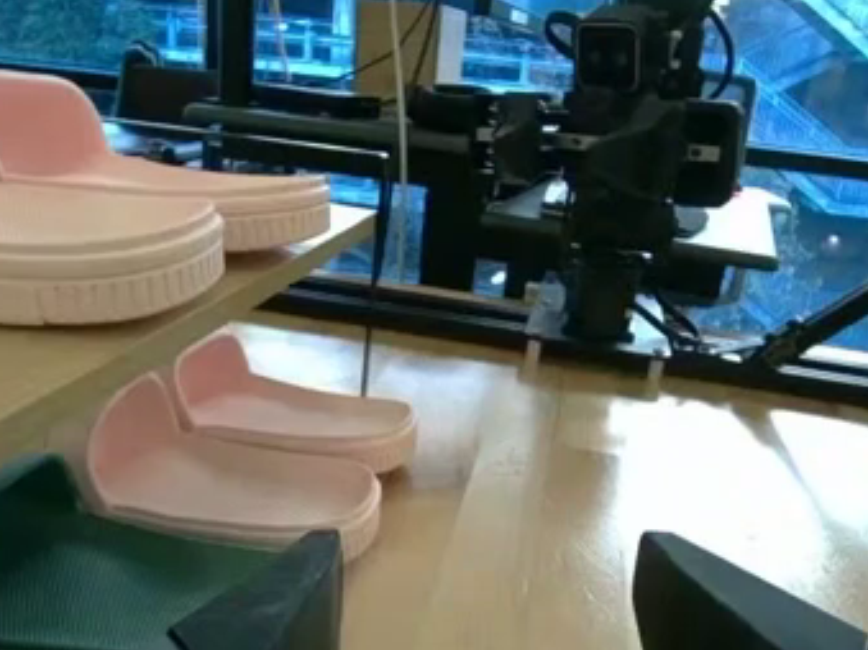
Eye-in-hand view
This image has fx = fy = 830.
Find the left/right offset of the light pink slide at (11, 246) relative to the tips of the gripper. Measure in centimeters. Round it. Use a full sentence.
The off-center distance of the light pink slide at (11, 246) from the gripper centerline is 13 cm left.

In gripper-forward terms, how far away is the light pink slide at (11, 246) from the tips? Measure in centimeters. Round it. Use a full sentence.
The fingertips would draw even with the light pink slide at (11, 246) after a forward move of 15 cm.

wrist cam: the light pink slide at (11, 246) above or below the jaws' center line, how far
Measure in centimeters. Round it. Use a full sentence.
To bring the jaws onto the light pink slide at (11, 246) vertically in the wrist view, the gripper should travel 2 cm up.

